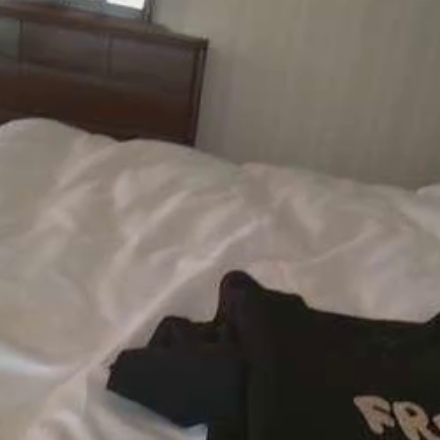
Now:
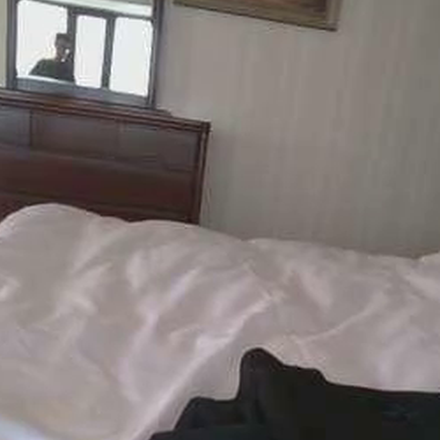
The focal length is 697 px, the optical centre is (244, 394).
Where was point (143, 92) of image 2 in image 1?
[139, 4]
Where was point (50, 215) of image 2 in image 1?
[36, 130]
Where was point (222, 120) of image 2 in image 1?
[221, 38]
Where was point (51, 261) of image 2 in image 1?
[34, 177]
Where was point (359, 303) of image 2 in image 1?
[350, 232]
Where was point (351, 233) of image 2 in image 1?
[351, 163]
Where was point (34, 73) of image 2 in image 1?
out of view
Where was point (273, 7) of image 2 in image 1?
out of view
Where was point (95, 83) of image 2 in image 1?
out of view
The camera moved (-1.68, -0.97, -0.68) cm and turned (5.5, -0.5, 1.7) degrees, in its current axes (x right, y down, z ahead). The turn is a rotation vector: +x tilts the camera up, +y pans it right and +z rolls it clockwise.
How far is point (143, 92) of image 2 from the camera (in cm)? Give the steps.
In image 1: (139, 4)
Lens distortion: too large to triangulate
Estimated depth: about 332.4 cm
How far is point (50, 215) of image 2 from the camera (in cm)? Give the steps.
In image 1: (36, 130)
Lens distortion: small
Corrected for the turn = (36, 130) rotated by (-5.5, 0.5, -1.7) degrees = (42, 211)
Shift in x = 42 - 50 = -8 px, too small to triangulate
Estimated depth: about 147.4 cm
